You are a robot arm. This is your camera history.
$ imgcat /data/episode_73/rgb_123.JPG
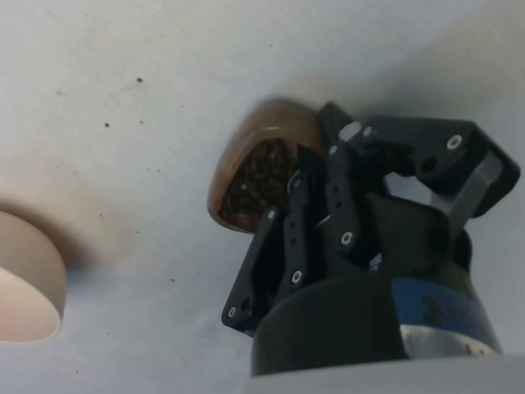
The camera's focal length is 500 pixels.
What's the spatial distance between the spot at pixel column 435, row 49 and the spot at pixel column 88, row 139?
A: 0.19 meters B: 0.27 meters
A
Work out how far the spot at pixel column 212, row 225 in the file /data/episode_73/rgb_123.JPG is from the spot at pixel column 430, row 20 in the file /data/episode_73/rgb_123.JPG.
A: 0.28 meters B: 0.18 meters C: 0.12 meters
B
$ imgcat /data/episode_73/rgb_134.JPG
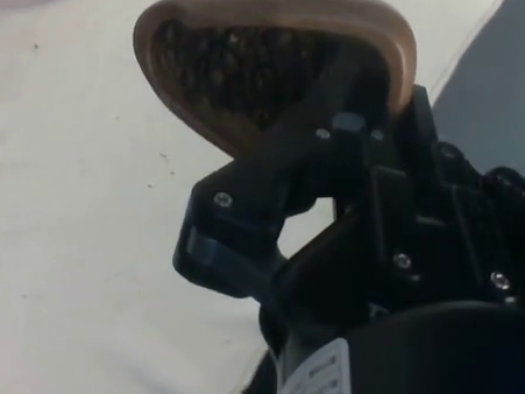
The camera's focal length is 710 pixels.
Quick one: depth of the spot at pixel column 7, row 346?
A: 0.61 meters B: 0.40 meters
A
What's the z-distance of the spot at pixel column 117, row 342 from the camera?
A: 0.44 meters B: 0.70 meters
B
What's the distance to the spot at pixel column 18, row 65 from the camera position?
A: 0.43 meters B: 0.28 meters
A
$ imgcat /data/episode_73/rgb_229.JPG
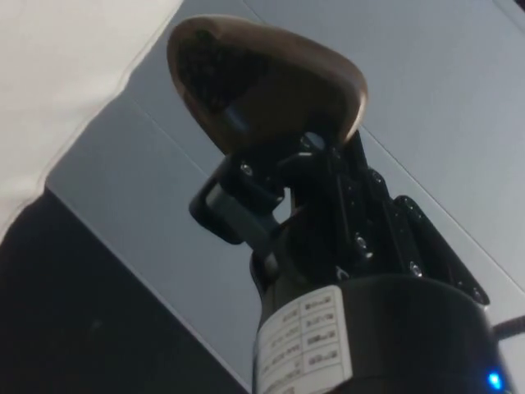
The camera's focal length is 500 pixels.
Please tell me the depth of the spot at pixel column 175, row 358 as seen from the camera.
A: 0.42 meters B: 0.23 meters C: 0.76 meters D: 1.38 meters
D
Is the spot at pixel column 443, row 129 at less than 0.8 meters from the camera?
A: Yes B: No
B
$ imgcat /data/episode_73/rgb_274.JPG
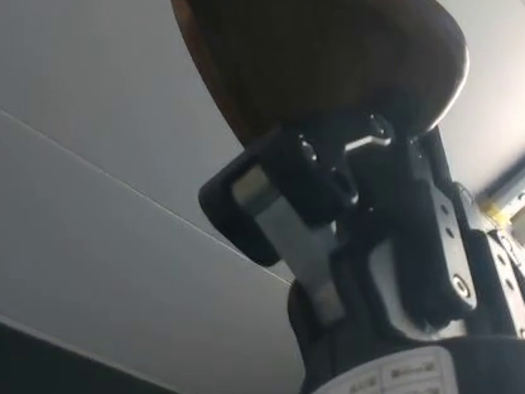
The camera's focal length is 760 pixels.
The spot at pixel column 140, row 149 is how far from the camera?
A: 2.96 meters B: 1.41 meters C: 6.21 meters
B
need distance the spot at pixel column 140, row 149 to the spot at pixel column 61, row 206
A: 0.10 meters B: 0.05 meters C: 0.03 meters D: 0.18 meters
D
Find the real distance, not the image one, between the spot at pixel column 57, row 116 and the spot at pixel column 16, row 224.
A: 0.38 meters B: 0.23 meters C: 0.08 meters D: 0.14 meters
B
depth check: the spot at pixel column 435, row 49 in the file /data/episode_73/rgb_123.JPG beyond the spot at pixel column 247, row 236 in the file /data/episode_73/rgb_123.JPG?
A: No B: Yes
A
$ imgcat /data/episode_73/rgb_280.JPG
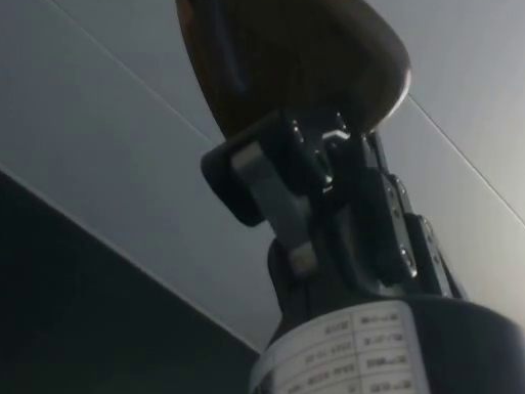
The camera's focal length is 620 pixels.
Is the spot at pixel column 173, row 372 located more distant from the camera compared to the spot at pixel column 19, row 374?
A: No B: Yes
B
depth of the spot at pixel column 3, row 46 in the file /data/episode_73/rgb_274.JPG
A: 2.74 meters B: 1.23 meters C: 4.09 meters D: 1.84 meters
B
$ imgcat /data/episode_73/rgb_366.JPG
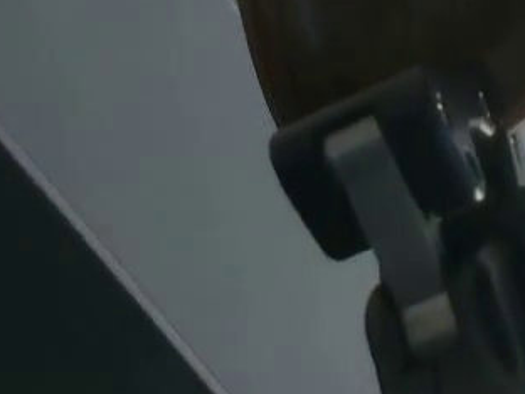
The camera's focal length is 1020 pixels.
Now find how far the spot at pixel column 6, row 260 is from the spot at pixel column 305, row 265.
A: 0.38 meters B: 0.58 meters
A
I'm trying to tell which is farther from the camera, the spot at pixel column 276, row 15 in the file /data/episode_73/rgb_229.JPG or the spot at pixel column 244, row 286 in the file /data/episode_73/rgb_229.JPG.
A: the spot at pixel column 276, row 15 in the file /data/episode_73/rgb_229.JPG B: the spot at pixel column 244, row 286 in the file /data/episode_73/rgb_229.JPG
B
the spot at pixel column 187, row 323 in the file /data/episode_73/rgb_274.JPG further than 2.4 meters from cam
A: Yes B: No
B
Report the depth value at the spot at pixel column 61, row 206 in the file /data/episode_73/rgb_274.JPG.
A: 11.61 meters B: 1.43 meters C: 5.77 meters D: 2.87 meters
B
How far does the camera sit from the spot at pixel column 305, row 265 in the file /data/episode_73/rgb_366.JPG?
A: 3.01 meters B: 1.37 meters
B
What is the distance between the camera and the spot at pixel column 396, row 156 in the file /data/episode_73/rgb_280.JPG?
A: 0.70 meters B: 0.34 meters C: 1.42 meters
C
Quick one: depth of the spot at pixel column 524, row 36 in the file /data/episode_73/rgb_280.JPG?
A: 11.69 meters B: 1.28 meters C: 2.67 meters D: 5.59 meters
B
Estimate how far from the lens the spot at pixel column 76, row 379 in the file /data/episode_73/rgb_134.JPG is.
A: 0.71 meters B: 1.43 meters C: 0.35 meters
A
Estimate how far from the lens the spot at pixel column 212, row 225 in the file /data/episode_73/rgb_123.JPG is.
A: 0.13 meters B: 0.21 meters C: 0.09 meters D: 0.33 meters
D
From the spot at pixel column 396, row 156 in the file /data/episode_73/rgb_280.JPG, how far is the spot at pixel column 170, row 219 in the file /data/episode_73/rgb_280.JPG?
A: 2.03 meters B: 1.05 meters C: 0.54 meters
C
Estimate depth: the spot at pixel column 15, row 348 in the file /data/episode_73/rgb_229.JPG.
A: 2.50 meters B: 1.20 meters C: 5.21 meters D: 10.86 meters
B
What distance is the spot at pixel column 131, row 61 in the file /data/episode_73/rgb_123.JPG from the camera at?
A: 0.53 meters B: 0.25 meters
B
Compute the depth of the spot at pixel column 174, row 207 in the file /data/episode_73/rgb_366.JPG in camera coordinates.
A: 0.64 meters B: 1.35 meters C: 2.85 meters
B
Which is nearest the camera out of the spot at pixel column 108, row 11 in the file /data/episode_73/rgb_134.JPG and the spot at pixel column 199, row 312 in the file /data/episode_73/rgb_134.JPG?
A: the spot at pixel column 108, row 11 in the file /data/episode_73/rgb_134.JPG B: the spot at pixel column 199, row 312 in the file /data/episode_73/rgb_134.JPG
A
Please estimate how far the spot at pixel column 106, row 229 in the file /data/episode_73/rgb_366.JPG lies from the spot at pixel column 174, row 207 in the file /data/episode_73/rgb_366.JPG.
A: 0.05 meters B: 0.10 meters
B
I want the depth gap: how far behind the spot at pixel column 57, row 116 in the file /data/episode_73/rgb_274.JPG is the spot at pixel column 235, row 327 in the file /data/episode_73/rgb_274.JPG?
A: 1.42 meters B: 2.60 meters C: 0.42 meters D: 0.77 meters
C
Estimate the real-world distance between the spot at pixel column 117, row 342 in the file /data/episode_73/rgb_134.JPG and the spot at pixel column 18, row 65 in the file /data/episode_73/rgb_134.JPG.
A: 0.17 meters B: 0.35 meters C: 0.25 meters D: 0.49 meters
B
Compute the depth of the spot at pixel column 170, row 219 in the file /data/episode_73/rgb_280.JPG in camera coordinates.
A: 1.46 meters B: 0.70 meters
A
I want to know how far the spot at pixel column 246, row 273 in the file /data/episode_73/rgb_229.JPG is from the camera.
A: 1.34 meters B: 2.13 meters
A
